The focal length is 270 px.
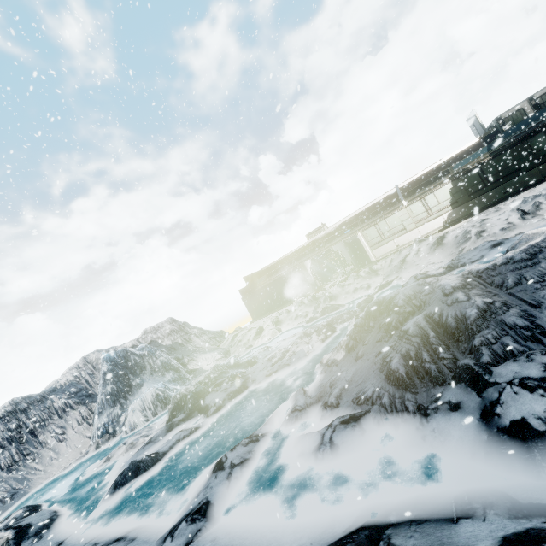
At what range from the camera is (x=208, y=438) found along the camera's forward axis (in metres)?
9.87

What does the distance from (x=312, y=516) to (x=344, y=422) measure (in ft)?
6.11

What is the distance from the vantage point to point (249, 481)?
20.2ft

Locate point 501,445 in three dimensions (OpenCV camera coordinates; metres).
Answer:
(3.18, 2.40, 3.79)

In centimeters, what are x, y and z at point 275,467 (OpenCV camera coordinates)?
(6, 439, 615)

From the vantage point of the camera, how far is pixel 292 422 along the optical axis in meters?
7.27

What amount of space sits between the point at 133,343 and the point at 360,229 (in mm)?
23557

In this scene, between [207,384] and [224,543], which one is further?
[207,384]

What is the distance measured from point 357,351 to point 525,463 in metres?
4.80

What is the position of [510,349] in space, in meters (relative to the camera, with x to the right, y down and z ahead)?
(4.13, 1.33, 4.75)

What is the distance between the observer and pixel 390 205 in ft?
90.5

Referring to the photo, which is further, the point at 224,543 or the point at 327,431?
the point at 327,431

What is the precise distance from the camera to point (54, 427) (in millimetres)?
18340

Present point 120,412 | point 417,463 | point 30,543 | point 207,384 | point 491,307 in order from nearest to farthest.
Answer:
1. point 417,463
2. point 491,307
3. point 30,543
4. point 207,384
5. point 120,412

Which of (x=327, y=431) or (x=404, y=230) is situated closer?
(x=327, y=431)

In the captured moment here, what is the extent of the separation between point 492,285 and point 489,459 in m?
3.83

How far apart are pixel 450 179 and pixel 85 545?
2482 cm

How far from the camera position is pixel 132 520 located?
23.2ft

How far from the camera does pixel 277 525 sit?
4.58 m

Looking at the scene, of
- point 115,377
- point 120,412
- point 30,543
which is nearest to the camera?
point 30,543

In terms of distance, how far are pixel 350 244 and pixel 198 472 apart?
63.6 feet

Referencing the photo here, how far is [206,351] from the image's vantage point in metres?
25.1

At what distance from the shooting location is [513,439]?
3.73m
